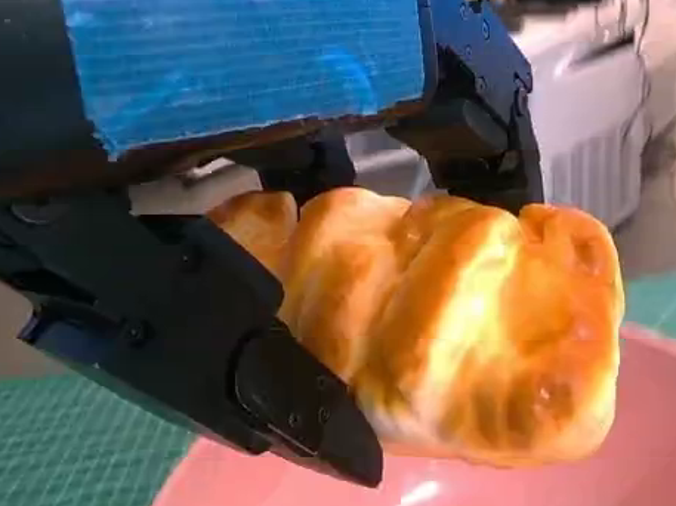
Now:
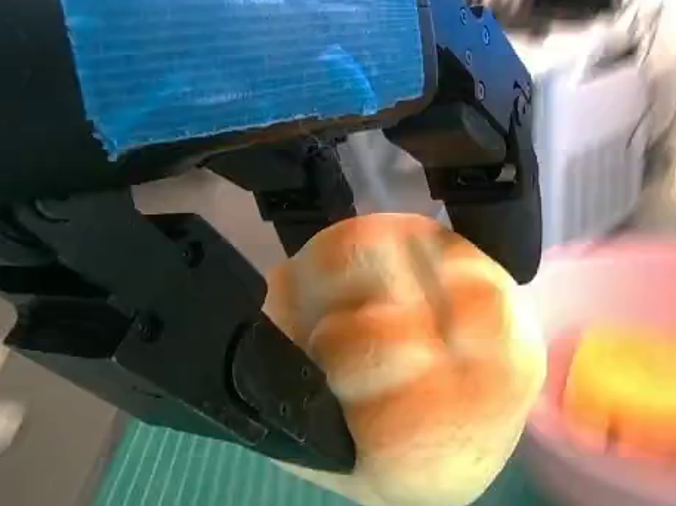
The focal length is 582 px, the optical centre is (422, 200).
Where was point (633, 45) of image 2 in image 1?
[628, 30]
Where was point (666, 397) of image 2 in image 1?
out of view
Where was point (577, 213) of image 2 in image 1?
hidden
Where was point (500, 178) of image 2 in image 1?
moved
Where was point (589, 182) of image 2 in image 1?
[581, 179]
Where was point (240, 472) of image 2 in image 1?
out of view
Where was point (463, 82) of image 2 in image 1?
on the gripper
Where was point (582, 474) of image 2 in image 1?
out of view
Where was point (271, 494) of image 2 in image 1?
out of view
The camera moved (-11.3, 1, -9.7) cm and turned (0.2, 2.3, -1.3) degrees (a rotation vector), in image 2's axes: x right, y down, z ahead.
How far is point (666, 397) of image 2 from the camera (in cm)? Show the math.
Same point in image 1: out of view, so can't triangulate
Depth by eye ≈ 29.1 cm
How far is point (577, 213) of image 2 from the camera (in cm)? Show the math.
Same point in image 1: hidden, so can't triangulate
Depth by eye ≈ 159.2 cm
